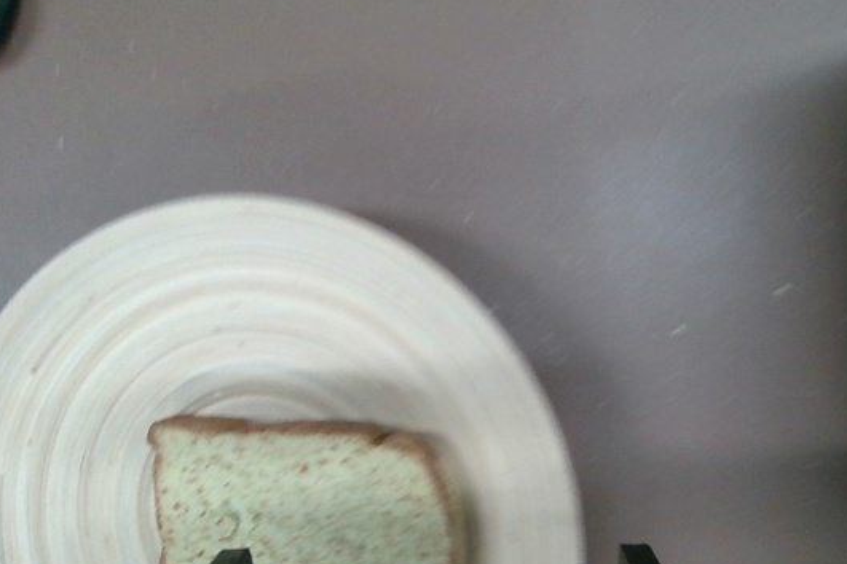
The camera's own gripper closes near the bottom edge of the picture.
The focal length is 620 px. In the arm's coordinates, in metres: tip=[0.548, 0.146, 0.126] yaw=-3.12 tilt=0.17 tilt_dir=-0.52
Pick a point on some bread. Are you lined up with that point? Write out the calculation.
Bread: at (343, 507)
Going straight down, the gripper lands at: (486, 465)
Offset right in the image: about -0.064 m
Offset up in the image: about -0.021 m
Image right, in the arm's axes = (cos(yaw), sin(yaw)) = (cos(-3.12), sin(-3.12)) = (-1.000, -0.022)
Image up, in the arm's axes = (-sin(yaw), cos(yaw)) = (0.022, -1.000)
Move = offset right * image right + offset up * image up = -0.064 * (-1.000, -0.022) + (-0.021) * (0.022, -1.000) = (0.064, 0.022) m
Target = tip + move = (0.548, 0.146) + (0.064, 0.022) = (0.612, 0.168) m
Length of the move = sqrt(0.064^2 + 0.022^2) = 0.068 m
Lined up (within 0.02 m)? 0.068 >= 0.02, so no
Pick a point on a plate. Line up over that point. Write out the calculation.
Plate: at (230, 306)
Going straight down, the gripper lands at: (486, 465)
Offset right in the image: about -0.118 m
Offset up in the image: about 0.071 m
Image right, in the arm's axes = (cos(yaw), sin(yaw)) = (cos(-3.12), sin(-3.12)) = (-1.000, -0.022)
Image up, in the arm's axes = (-sin(yaw), cos(yaw)) = (0.022, -1.000)
Move = offset right * image right + offset up * image up = -0.118 * (-1.000, -0.022) + 0.071 * (0.022, -1.000) = (0.120, -0.068) m
Target = tip + move = (0.548, 0.146) + (0.120, -0.068) = (0.668, 0.078) m
Length of the move = sqrt(0.120^2 + (-0.068)^2) = 0.138 m
Lined up already (within 0.02 m)? 0.138 >= 0.02, so no
